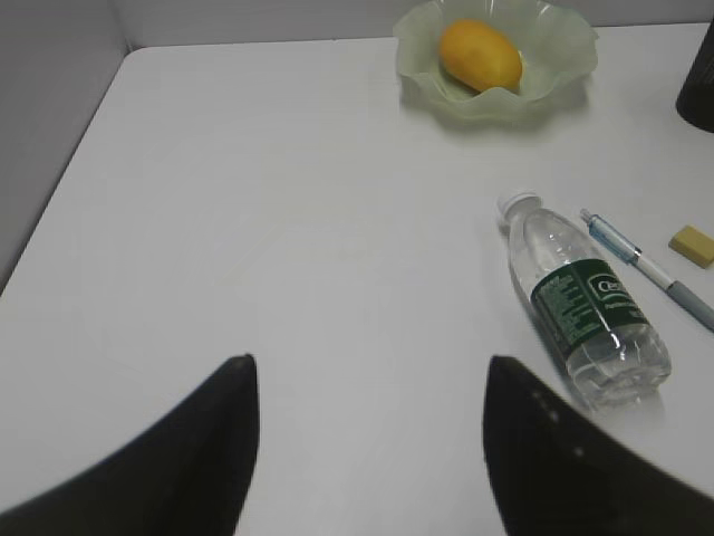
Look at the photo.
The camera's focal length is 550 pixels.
Which of pixel (509, 456) and the bottle at (587, 306) is at the greater distance from the camera?
Answer:
the bottle at (587, 306)
Judging from the image, how far is pixel (708, 114) from the bottle at (587, 306), in cm?
Answer:
roughly 31.1 cm
Looking at this photo, is pixel (12, 286) or pixel (553, 130) farther from where the picture was taken?
Answer:
Pixel (553, 130) is the more distant one.
